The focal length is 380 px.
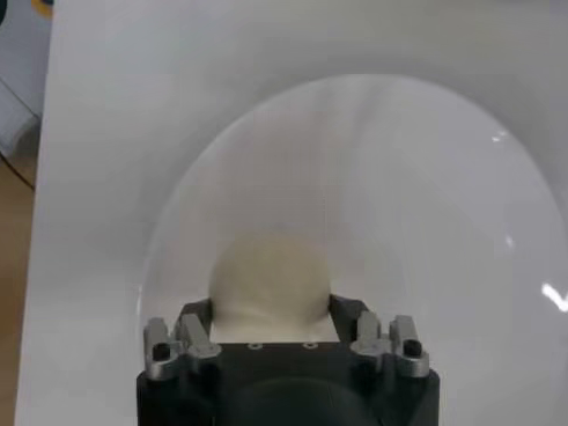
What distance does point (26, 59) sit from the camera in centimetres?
68.8

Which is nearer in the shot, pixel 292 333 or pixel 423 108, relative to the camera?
pixel 292 333

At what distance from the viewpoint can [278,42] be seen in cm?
26.2

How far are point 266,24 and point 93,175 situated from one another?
152 mm

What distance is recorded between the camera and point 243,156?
243 mm

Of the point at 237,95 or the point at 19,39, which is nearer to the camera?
the point at 237,95

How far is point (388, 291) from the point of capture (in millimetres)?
286

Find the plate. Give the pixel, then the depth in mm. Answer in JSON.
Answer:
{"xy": [485, 220], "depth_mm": 295}

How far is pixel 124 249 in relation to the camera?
0.796ft

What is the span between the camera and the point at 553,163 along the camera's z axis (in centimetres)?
32.1

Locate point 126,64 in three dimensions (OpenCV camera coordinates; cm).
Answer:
(-10.1, -9.5, 23.9)

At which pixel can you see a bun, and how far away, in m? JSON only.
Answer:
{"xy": [270, 284], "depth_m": 0.235}

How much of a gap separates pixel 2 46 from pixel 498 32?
0.797 meters

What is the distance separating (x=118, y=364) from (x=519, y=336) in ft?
0.982

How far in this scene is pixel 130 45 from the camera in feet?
0.783

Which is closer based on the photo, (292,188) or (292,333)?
(292,333)

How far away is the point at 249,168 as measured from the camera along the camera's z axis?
24.6cm

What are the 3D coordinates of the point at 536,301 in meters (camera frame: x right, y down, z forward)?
(0.193, 0.068, 0.305)

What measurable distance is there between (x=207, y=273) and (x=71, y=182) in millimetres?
104
